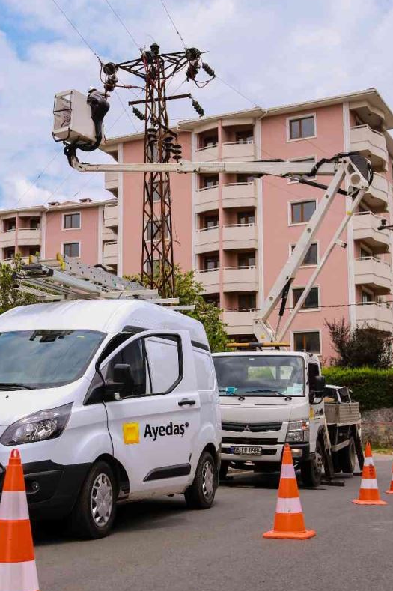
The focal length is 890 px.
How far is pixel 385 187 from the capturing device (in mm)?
52281

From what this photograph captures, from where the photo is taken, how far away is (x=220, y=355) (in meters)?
16.6

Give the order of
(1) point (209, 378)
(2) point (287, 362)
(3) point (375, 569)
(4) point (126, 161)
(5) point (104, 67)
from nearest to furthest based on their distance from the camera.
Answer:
(3) point (375, 569)
(1) point (209, 378)
(2) point (287, 362)
(5) point (104, 67)
(4) point (126, 161)

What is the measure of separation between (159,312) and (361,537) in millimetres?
3479

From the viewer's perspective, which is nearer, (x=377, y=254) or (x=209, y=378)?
(x=209, y=378)

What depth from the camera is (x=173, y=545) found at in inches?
311

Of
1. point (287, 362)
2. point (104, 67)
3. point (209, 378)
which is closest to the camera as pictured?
point (209, 378)

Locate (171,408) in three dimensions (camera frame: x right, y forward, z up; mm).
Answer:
(-272, 9810, -1243)

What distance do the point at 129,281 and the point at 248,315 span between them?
3734cm

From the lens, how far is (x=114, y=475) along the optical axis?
8.53 meters

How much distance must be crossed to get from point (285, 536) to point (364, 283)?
41.9 meters

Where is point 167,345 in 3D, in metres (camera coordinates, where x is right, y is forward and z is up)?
(-0.33, 10.22, -0.57)

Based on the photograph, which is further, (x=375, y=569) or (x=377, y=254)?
(x=377, y=254)

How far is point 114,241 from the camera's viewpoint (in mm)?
61767

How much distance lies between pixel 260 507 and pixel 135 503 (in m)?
1.64

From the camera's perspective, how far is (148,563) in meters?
6.91

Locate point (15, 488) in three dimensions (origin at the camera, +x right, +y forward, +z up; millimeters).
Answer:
(-971, 4754, -1035)

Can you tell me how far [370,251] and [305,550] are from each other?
4602 centimetres

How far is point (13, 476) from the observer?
15.6ft

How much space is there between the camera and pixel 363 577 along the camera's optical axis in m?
6.49

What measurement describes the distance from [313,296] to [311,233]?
2779 cm

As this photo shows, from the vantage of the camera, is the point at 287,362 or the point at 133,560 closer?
the point at 133,560

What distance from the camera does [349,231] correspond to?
4965 cm
